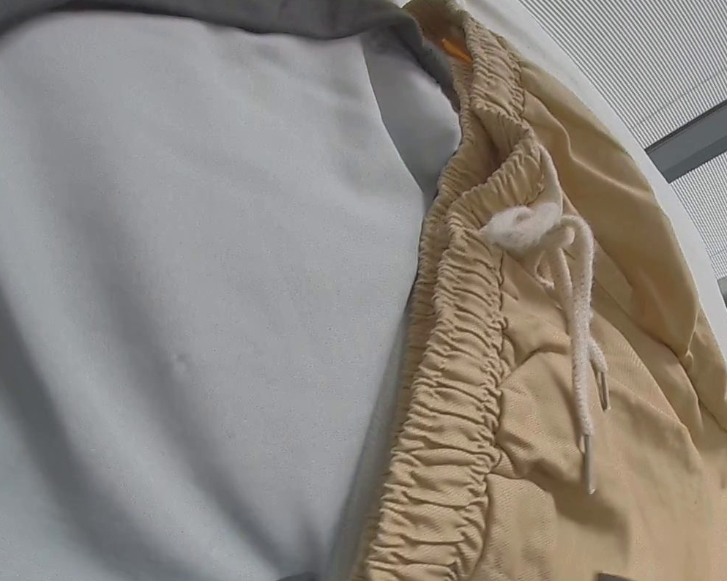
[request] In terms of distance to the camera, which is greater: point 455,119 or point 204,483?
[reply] Point 455,119.
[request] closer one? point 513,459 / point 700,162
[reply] Point 513,459.
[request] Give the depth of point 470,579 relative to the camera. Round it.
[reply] Around 8 centimetres.
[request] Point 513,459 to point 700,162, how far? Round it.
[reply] Around 155 centimetres.
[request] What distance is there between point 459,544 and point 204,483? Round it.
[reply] Around 6 centimetres.
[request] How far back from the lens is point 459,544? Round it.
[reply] Around 8 centimetres.
